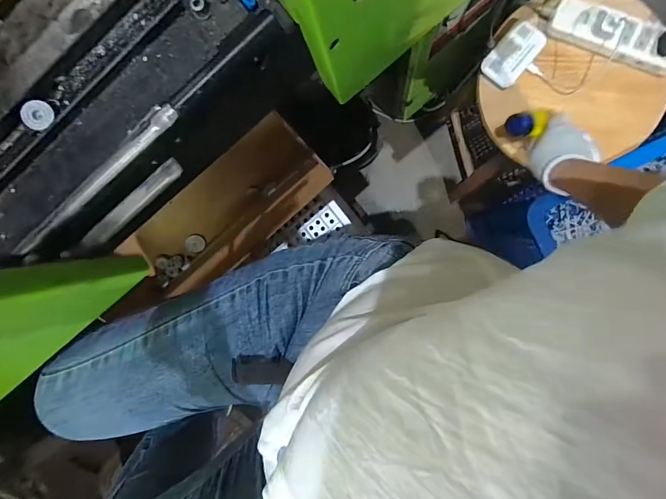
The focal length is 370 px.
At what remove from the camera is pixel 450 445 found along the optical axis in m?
0.130

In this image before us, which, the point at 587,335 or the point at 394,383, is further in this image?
the point at 394,383

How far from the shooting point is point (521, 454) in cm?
11.3

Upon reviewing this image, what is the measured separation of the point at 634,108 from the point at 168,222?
90.0 cm

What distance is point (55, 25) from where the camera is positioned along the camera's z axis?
35.6 centimetres

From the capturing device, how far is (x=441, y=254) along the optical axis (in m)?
0.337

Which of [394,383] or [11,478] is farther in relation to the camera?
[11,478]

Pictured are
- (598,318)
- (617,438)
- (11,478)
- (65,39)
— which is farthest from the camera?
(11,478)

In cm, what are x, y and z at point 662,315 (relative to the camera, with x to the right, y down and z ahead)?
(9.9, 2.0, 11.2)

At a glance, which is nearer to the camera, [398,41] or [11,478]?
[398,41]

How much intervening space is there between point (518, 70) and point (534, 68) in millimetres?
34

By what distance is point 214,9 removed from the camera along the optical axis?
328 mm

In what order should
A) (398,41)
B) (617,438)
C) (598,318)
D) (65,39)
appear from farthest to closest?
(65,39) > (398,41) > (598,318) > (617,438)

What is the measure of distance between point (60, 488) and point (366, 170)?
98.8 centimetres

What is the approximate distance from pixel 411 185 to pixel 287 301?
832mm

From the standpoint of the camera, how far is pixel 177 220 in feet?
2.763

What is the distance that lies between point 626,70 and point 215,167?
82.3 cm

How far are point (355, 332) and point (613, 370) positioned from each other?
0.605 ft

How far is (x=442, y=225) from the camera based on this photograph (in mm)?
1104

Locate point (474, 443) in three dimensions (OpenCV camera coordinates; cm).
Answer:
(4.7, 6.5, 12.4)

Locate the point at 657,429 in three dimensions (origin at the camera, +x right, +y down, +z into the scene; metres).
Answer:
(0.083, 0.046, 0.094)

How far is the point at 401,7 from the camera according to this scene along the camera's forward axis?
259 millimetres

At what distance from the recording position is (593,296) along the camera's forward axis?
12.8 centimetres
